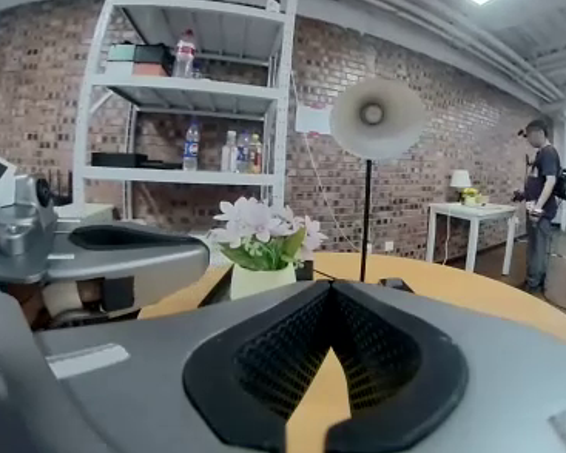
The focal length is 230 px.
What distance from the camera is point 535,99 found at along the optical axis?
2.115 metres

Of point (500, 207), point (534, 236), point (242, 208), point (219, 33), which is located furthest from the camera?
point (500, 207)

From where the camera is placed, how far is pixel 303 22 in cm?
139.2

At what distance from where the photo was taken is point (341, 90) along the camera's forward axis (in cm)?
159.5

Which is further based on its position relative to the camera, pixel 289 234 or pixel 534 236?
pixel 534 236

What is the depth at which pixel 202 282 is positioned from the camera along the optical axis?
0.658 metres

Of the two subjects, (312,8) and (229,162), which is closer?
(229,162)

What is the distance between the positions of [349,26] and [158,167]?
185.4 centimetres

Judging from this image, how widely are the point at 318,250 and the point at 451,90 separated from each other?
2209 millimetres

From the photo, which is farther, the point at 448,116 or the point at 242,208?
the point at 448,116

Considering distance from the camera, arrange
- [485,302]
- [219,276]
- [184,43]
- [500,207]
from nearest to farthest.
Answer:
1. [485,302]
2. [219,276]
3. [184,43]
4. [500,207]

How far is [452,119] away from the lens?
1862 mm

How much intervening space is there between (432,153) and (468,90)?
3.445 ft

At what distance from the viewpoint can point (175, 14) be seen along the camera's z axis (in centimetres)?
86.8

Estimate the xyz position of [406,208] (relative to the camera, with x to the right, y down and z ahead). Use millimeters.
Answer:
(1140, -128, 1977)

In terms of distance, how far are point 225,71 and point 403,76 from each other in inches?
62.52

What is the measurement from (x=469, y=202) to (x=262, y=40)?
2.369m

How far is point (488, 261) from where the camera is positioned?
2169 millimetres

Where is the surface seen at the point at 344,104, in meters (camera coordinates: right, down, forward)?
(0.083, -0.170, 0.285)

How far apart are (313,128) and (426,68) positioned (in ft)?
4.717

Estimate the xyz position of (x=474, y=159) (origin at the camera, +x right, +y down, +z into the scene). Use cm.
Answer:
(220.1, -68.0, 204.5)

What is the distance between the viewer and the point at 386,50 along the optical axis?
1559 millimetres

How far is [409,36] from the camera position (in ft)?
5.089
